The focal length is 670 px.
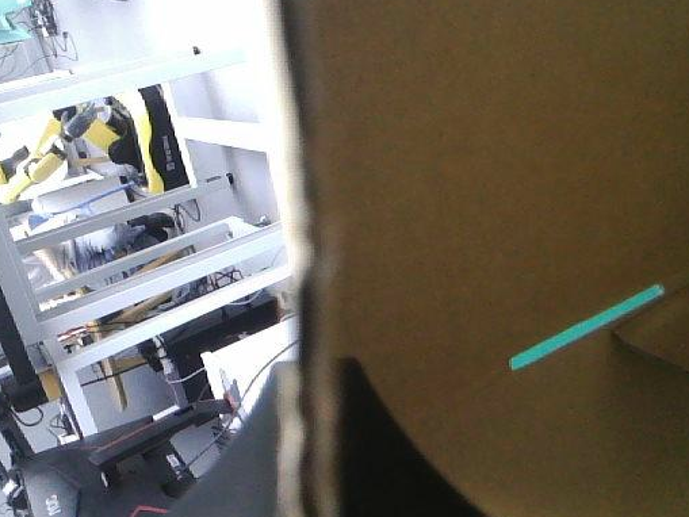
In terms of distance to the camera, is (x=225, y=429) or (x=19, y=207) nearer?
(x=225, y=429)

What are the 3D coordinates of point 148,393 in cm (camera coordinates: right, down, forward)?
(-72.8, 49.9, 247.9)

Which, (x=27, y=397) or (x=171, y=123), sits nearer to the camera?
(x=27, y=397)

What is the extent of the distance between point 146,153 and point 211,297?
1.50 meters

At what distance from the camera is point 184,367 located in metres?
2.25

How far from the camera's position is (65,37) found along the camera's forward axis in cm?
468.7

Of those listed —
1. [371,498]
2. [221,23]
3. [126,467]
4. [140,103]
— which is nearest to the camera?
[371,498]

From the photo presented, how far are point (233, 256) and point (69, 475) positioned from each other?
32.42 inches

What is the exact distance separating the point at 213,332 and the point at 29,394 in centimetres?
63.6

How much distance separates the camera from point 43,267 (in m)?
3.44

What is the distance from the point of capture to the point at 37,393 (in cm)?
185.3

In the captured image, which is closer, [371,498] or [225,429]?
[371,498]

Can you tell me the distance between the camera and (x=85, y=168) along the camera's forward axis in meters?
3.66

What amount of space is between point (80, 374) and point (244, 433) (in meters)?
2.08

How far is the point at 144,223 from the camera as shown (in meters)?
3.66

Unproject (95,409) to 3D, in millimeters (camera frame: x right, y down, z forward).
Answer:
(-791, 480, 2125)

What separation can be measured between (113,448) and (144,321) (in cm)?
48.5

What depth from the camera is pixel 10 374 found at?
1.87m

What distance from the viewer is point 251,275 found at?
236.7 cm

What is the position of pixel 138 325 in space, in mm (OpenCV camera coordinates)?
(-625, 204, 2020)

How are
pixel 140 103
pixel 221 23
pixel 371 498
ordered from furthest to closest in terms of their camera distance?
pixel 140 103
pixel 221 23
pixel 371 498

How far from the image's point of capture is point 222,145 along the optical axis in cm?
298.2

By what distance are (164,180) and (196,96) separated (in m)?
0.59
